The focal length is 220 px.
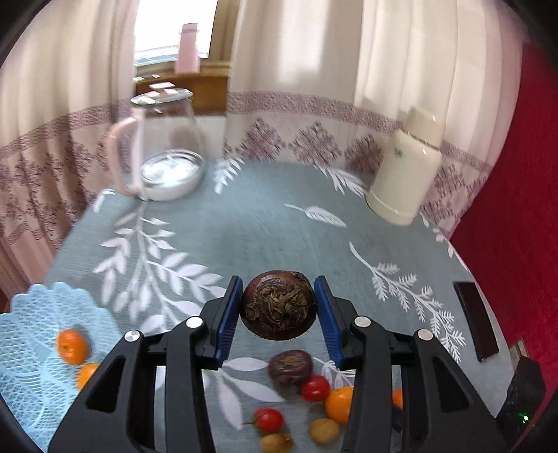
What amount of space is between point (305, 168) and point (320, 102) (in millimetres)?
186

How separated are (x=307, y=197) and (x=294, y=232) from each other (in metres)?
0.11

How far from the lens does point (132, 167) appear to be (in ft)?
0.98

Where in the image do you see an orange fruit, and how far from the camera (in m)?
(339, 404), 0.135 m

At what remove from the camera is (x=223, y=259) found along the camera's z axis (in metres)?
0.28

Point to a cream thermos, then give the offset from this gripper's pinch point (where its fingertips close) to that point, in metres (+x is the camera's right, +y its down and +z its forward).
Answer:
[406,171], offset (0.251, -0.146, 0.220)

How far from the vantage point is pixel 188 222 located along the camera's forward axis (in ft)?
1.05

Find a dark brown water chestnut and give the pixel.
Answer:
(279, 305)

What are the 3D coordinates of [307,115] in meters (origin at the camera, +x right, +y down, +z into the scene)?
(0.079, -0.297, 0.507)

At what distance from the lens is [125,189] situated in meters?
0.30

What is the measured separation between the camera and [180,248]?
27.8 cm

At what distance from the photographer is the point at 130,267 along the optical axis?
0.773 ft

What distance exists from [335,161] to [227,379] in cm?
57.5

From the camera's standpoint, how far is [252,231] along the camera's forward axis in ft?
1.07

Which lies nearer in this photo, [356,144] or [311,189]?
[311,189]

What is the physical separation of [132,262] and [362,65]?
651 mm

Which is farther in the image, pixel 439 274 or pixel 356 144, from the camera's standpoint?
pixel 356 144

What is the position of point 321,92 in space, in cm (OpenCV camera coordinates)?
(11.3, -34.8, 46.3)

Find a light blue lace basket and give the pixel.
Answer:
(31, 352)

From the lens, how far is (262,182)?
1.442 feet

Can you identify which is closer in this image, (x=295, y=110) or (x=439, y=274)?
(x=439, y=274)

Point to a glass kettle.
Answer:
[164,150]
